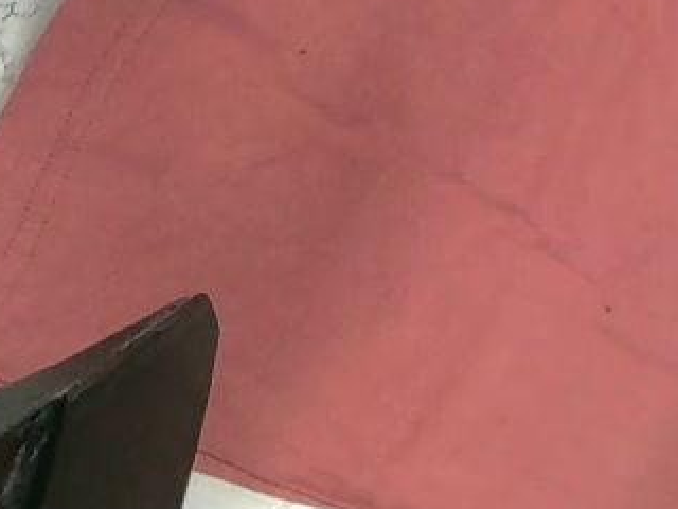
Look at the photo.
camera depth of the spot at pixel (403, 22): 28.9 centimeters
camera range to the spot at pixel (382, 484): 33.6 centimeters
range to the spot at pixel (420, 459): 34.2 centimeters
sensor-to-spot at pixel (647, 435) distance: 40.2 centimeters
